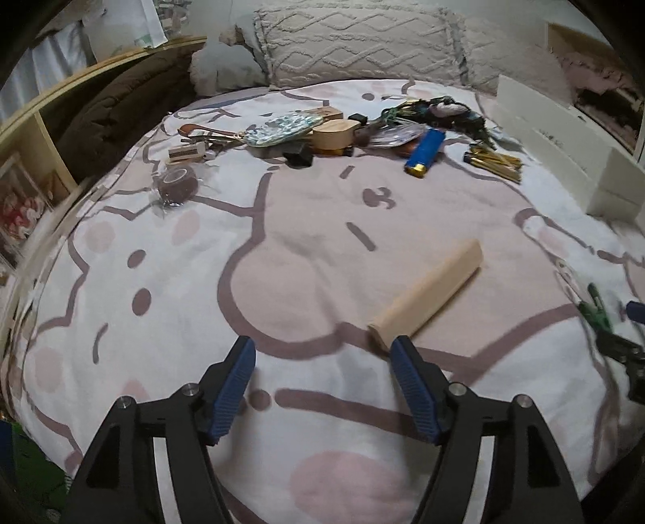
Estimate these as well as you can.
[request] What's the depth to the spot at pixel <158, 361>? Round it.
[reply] 13 centimetres
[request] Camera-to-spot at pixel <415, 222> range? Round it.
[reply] 19 centimetres
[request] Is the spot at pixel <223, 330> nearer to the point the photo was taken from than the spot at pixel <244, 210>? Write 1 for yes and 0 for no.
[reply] 1
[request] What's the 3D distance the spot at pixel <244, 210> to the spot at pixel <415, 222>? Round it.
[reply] 15 centimetres
